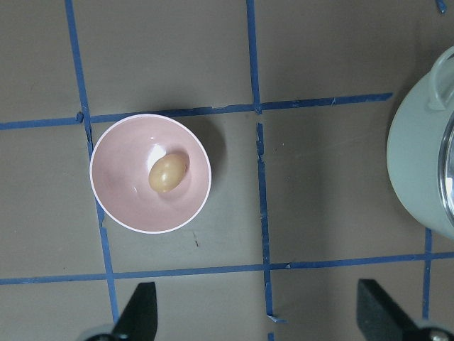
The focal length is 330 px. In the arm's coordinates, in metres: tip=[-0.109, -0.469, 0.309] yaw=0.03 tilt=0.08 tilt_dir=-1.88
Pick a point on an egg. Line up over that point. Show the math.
Egg: at (167, 172)
Going straight down, the gripper lands at: (243, 172)
Gap right in the image ≈ -0.099 m
Gap up in the image ≈ 0.009 m
Image right, in the arm's axes = (cos(yaw), sin(yaw)) = (cos(0.03), sin(0.03)) = (1.000, 0.030)
Image up, in the arm's axes = (-sin(yaw), cos(yaw)) = (-0.030, 1.000)
Move = gap right · image right + gap up · image up = -0.099 · (1.000, 0.030) + 0.009 · (-0.030, 1.000) = (-0.099, 0.006) m
New position = tip + move = (-0.109, -0.469) + (-0.099, 0.006) = (-0.208, -0.463) m
Distance to move = √((-0.099)² + 0.006²) = 0.099 m
Already lined up (within 0.02 m)? 0.099 ≥ 0.02, so no
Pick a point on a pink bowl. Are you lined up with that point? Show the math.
Pink bowl: at (130, 147)
Going straight down, the gripper lands at: (243, 172)
Gap right in the image ≈ -0.153 m
Gap up in the image ≈ 0.041 m
Image right, in the arm's axes = (cos(yaw), sin(yaw)) = (cos(0.03), sin(0.03)) = (1.000, 0.030)
Image up, in the arm's axes = (-sin(yaw), cos(yaw)) = (-0.030, 1.000)
Move = gap right · image right + gap up · image up = -0.153 · (1.000, 0.030) + 0.041 · (-0.030, 1.000) = (-0.154, 0.036) m
New position = tip + move = (-0.109, -0.469) + (-0.154, 0.036) = (-0.263, -0.433) m
Distance to move = √((-0.154)² + 0.036²) = 0.158 m
Lined up (within 0.02 m)? 0.158 ≥ 0.02, so no
